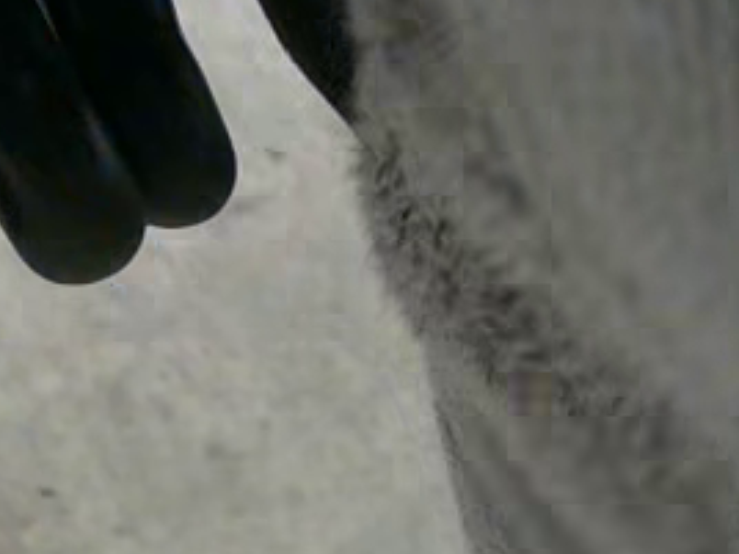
Please tell me the depth of pixel (31, 425) as seen from the camera.

698 mm.

Between pixel (147, 478) and pixel (219, 401), how far is it?

82 mm.

Pick the nearer of pixel (227, 117) and pixel (252, 552).

Pixel (252, 552).

